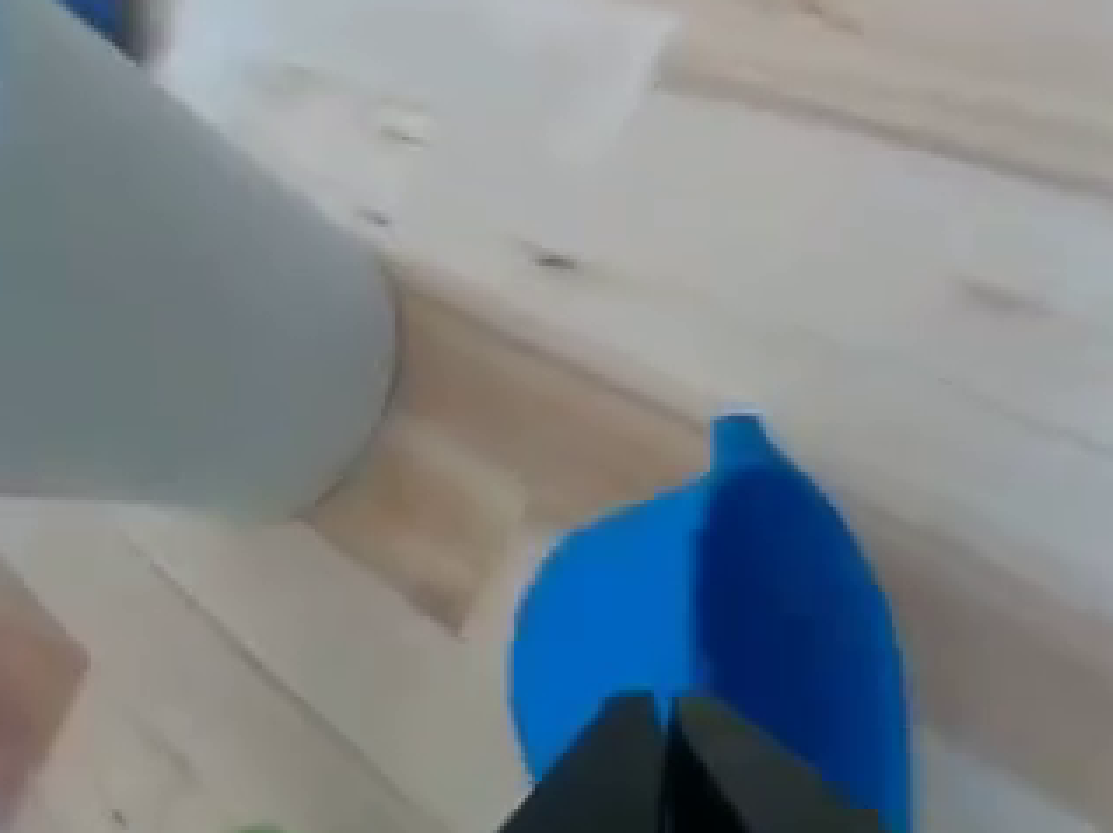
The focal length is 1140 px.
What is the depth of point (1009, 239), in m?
0.237
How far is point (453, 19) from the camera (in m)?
0.347
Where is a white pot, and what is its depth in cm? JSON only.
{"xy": [134, 351], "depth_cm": 26.7}
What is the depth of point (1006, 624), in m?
0.224
